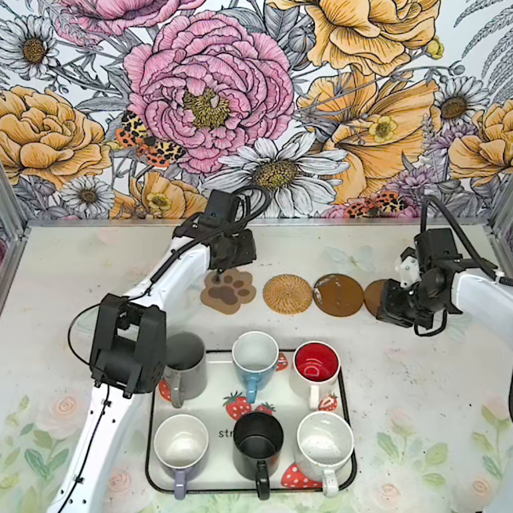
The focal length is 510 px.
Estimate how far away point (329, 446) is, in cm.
87.8
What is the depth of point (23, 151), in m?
1.129
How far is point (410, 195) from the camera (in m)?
1.246
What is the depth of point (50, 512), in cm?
66.9
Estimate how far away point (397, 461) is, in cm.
87.7
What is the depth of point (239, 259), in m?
1.019
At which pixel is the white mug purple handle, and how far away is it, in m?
(181, 442), 0.875 m
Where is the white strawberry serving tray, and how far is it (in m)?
(283, 395), 0.952 m
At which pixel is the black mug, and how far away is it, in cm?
(259, 437), 87.8 cm
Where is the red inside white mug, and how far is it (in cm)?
(317, 363), 95.7 cm
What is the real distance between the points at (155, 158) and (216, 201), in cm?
30.5
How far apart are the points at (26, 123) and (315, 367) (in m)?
0.787
